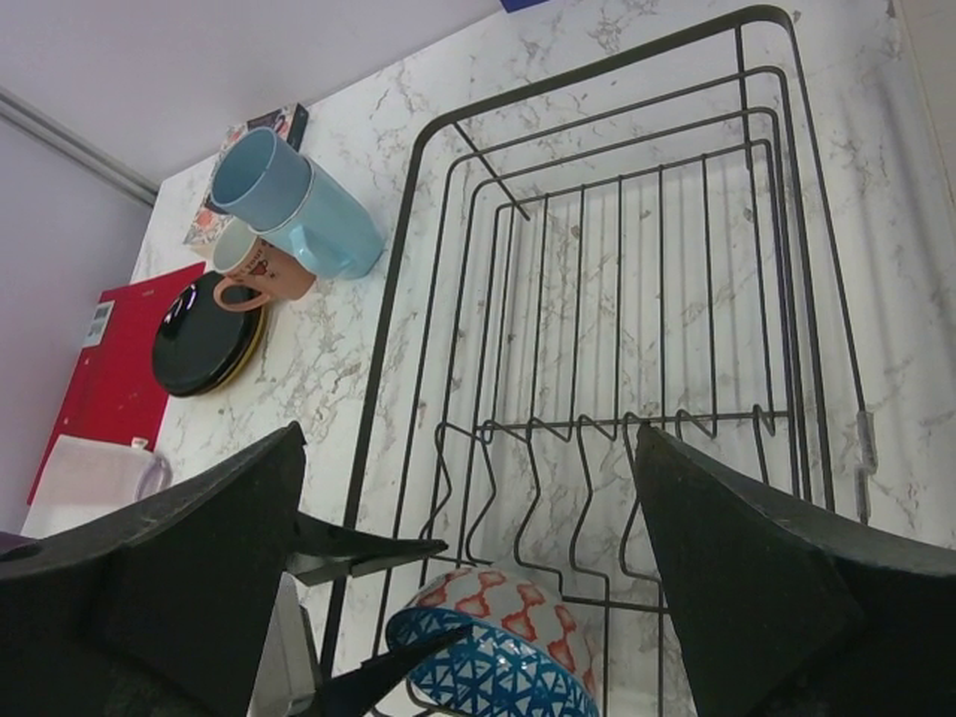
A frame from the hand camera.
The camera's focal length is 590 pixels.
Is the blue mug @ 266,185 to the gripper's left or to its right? That's left.
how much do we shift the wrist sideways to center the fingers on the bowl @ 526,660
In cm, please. Estimate: 2.5 centimetres right.
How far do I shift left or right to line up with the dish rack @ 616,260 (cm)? 11.0 centimetres right.
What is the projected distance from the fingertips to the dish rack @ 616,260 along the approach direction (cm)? Approximately 26.1 centimetres.
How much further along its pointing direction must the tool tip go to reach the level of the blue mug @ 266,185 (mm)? Around 325 millimetres to go.
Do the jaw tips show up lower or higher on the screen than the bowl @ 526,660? In the image, the jaw tips appear higher than the bowl @ 526,660.
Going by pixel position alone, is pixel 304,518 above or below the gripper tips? In the photo, pixel 304,518 is below the gripper tips.
